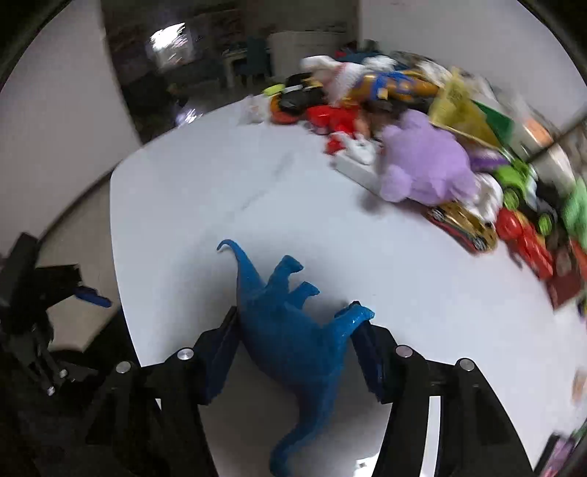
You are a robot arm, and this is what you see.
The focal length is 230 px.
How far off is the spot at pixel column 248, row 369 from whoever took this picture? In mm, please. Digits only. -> 106
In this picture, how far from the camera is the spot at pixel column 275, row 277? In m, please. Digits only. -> 0.113
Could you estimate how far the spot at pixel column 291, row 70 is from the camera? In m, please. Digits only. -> 2.315
